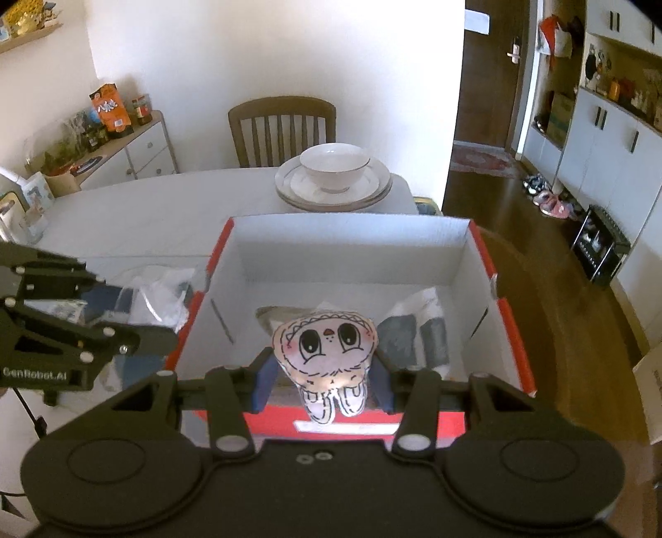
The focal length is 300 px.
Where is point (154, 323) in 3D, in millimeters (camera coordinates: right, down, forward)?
(-99, 24, 160)

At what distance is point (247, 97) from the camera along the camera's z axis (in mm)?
1078

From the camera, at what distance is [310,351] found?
0.437 feet

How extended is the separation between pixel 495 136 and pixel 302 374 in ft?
10.494

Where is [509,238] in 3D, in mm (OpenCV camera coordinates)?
(1127, -262, 1620)

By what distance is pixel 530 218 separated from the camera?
68.85 inches

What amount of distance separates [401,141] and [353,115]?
22.8 centimetres

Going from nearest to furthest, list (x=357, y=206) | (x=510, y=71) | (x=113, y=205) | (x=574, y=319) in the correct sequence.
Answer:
1. (x=357, y=206)
2. (x=113, y=205)
3. (x=574, y=319)
4. (x=510, y=71)

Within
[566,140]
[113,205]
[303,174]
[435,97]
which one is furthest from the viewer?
[566,140]

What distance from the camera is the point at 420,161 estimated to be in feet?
4.007

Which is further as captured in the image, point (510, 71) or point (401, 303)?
point (510, 71)

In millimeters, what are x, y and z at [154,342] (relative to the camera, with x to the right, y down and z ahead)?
(-95, 34, 151)

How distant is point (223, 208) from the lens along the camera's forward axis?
1.802ft

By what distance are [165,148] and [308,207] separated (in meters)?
1.151

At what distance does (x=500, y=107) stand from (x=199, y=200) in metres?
2.900

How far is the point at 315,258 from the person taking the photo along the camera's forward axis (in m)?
0.372

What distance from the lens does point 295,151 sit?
1.200 metres

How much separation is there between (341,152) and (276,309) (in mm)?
334

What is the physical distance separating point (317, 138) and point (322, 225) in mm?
932

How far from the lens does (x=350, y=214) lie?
325 millimetres

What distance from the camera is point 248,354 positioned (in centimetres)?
33.3

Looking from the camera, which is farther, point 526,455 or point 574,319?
point 574,319

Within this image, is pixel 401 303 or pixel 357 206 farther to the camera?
pixel 357 206
